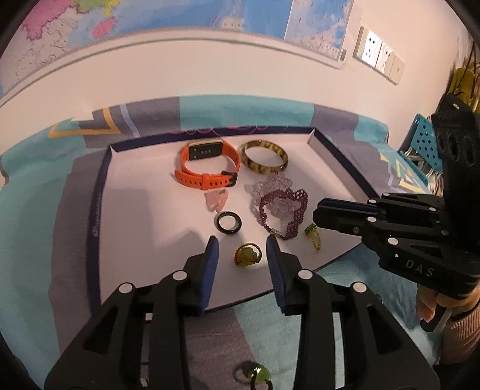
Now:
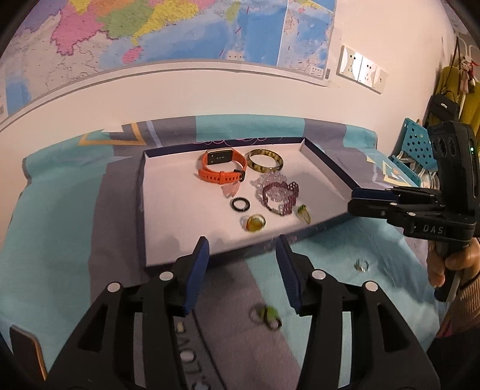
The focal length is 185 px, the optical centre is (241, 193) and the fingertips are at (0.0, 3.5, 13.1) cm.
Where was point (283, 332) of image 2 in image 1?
out of view
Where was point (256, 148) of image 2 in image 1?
[254, 139]
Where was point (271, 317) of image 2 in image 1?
[261, 380]
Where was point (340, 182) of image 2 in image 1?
[355, 187]
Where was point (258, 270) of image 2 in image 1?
[248, 320]
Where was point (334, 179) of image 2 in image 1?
[350, 183]
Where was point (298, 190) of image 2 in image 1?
[306, 201]
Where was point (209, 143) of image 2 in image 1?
[192, 132]
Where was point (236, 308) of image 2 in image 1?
[218, 365]
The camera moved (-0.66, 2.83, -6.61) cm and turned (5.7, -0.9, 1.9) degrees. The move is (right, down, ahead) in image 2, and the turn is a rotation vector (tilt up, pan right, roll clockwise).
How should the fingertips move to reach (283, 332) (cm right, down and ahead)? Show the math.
Same point in image 1: out of view, so can't triangulate
Depth by eye ≈ 12.3 cm
Right of the camera ≈ 3.6 cm
Down from the camera ≈ 12.0 cm
Offset = (right, down, depth) - fingertips = (3.6, 12.0, 12.3) - (0.0, 3.5, 13.1) = (3.6, 8.5, -0.8) cm
Between the fingers? no
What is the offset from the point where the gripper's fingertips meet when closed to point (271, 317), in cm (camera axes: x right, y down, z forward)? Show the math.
Same point in image 1: (261, 380)
Lens distortion: too large to triangulate
Depth by eye ≈ 12.8 cm
Right of the camera ≈ 2.5 cm
Down from the camera ≈ 10.4 cm
Offset = (right, down, depth) - fingertips = (2.5, 10.4, 12.8) - (0.0, 3.5, 13.1) = (2.5, 6.9, -0.3) cm
Between the fingers? no
